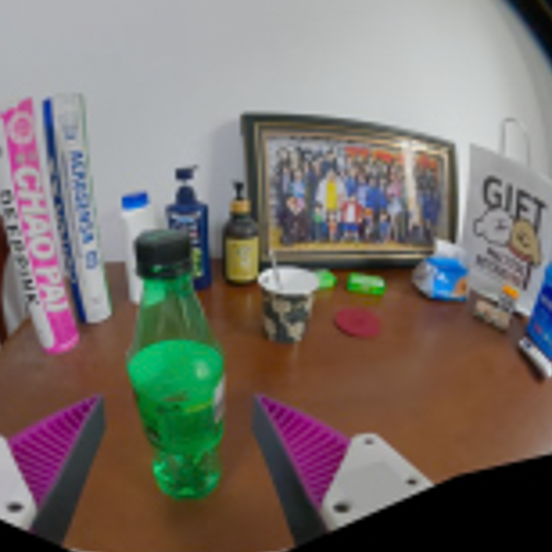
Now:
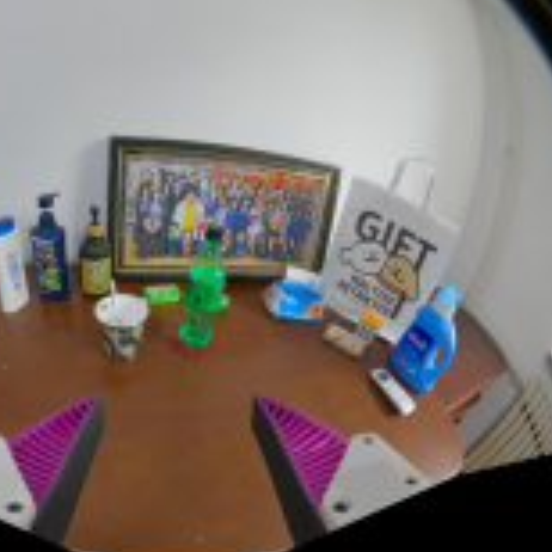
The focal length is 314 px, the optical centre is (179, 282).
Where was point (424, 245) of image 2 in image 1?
[538, 204]
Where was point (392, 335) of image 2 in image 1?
[525, 307]
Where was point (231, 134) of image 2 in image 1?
[355, 112]
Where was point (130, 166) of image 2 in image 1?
[266, 144]
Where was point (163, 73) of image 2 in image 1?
[279, 54]
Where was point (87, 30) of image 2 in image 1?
[195, 16]
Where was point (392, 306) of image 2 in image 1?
[523, 275]
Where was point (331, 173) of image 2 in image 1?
[447, 148]
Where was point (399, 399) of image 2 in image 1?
[544, 364]
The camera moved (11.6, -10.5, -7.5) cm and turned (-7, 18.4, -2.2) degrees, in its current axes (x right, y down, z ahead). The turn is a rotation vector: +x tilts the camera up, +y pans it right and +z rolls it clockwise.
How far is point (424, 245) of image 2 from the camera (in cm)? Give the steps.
In image 1: (538, 204)
Lens distortion: too large to triangulate
Estimated depth ≈ 55.2 cm
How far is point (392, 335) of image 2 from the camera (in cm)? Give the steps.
In image 1: (525, 307)
Lens distortion: too large to triangulate
Estimated depth ≈ 66.5 cm
